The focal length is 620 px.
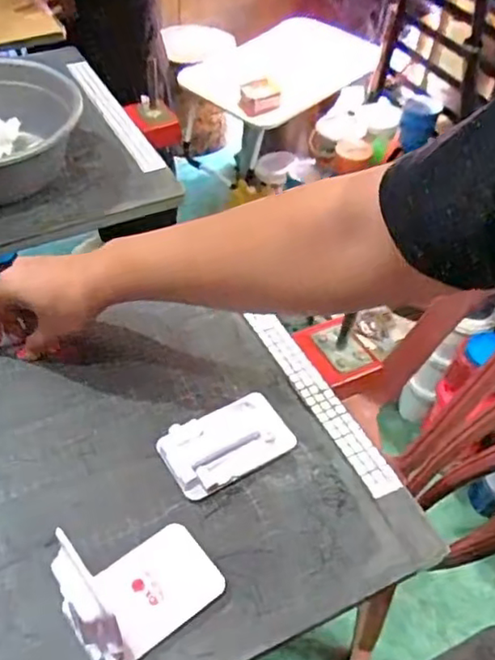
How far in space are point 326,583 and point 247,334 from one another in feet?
0.822

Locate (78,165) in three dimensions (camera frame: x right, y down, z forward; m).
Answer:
(-0.225, -0.218, 0.808)

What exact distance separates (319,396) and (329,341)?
8.3 centimetres

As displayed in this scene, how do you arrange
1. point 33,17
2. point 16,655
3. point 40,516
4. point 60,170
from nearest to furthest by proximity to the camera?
1. point 16,655
2. point 40,516
3. point 60,170
4. point 33,17

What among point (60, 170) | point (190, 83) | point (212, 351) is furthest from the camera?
point (190, 83)

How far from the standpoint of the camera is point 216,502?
1.664 feet

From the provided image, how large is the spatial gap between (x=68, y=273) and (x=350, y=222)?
247mm

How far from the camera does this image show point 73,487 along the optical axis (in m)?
0.502

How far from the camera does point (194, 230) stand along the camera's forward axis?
480 millimetres

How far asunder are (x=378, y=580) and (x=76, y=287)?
337mm

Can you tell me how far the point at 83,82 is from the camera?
0.924m

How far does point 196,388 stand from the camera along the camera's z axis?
575mm

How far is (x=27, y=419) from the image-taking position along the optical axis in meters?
0.541

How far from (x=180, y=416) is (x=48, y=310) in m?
0.151

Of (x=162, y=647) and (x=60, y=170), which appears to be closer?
(x=162, y=647)

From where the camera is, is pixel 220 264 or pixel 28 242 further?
pixel 28 242

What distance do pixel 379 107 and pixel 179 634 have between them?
1.525 meters

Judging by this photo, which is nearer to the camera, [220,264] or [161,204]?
[220,264]

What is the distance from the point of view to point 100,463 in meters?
0.520

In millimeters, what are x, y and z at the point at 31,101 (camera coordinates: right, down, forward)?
(-289, -306, 814)

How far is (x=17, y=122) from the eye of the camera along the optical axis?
0.775m

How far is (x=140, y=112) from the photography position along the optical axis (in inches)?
36.40

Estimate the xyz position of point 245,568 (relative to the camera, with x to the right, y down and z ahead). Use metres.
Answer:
(-0.002, 0.185, 0.475)
